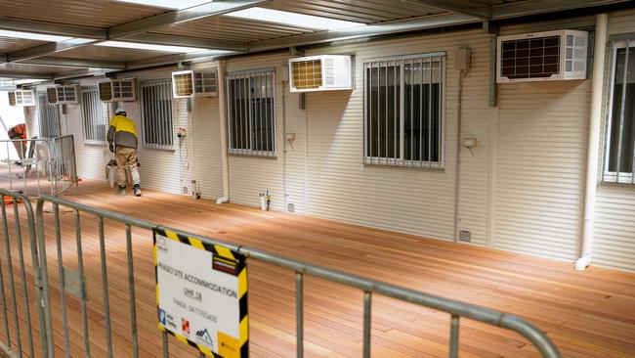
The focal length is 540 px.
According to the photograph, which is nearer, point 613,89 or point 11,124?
point 613,89

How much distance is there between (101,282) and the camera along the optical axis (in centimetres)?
530

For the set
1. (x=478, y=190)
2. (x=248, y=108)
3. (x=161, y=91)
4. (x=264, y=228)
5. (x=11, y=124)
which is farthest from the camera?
(x=11, y=124)

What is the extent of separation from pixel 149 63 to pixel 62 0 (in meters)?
5.30

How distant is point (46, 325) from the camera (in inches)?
124

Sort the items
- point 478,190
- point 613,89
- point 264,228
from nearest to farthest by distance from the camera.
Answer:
point 613,89 < point 478,190 < point 264,228

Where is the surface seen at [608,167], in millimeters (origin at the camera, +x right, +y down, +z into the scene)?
(2946, -114, 5461)

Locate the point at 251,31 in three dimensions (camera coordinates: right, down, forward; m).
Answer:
(-0.92, -2.06, 7.54)

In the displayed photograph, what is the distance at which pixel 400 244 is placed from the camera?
666cm

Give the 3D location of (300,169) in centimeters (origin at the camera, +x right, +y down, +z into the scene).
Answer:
(-27, -15, 858)

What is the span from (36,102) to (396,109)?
42.4ft

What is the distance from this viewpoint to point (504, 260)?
5887mm

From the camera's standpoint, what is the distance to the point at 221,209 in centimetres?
920

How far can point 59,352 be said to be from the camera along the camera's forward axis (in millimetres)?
3719

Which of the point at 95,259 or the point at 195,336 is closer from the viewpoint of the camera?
the point at 195,336

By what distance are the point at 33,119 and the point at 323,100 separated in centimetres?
1225

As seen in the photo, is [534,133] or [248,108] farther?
[248,108]

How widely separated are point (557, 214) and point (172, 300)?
480cm

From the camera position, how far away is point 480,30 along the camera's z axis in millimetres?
6180

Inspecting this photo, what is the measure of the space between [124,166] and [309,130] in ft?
15.7

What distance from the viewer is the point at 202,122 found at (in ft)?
33.7

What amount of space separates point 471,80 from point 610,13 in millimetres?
1577

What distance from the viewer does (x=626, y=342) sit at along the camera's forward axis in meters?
3.82
